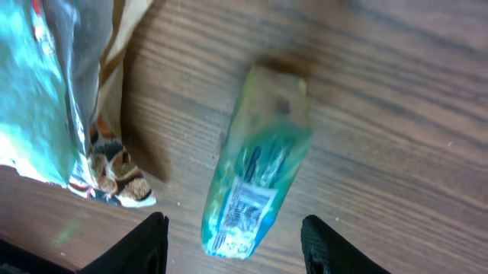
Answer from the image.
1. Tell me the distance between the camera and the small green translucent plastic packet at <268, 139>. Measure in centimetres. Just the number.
7.9
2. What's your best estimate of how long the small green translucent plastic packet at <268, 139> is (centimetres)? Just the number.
8.6
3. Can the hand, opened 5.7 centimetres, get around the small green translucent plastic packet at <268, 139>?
Yep.
